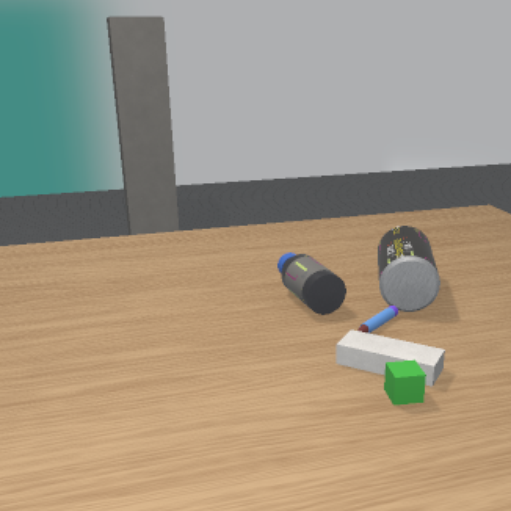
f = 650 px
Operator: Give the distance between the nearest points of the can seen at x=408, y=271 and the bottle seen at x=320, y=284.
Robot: 3.7 cm
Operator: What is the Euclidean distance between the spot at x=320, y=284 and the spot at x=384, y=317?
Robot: 7.7 cm
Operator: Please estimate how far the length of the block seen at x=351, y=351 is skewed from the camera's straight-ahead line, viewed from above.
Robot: 59 deg
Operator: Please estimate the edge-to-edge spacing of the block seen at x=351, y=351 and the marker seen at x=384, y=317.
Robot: 1.0 cm
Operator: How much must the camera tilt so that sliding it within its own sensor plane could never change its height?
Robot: 71 deg
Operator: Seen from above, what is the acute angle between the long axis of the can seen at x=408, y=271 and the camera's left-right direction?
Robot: 81 deg
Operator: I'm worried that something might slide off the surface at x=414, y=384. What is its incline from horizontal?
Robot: 89 deg
